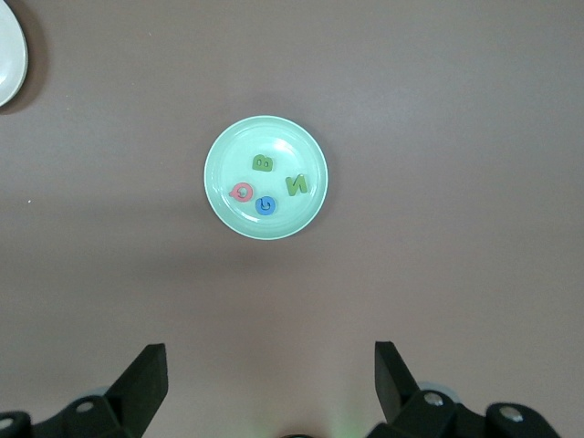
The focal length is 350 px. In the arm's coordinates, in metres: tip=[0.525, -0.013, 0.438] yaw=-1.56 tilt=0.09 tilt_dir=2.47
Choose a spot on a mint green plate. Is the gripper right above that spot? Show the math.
Mint green plate: at (266, 175)
Where the gripper would land: (300, 207)
Error right in the picture ≈ -0.054 m
Error up in the picture ≈ 0.053 m
Picture right, in the arm's axes = (cos(yaw), sin(yaw)) = (cos(-1.56), sin(-1.56)) = (0.011, -1.000)
Picture up, in the arm's axes = (-sin(yaw), cos(yaw)) = (1.000, 0.011)
Move = error right * picture right + error up * picture up = -0.054 * (0.011, -1.000) + 0.053 * (1.000, 0.011) = (0.052, 0.055) m
Goal = tip + move = (0.525, -0.013) + (0.052, 0.055) = (0.577, 0.042) m
Length of the move = sqrt(0.052^2 + 0.055^2) = 0.076 m
Lined up (within 0.02 m)? 0.076 >= 0.02, so no
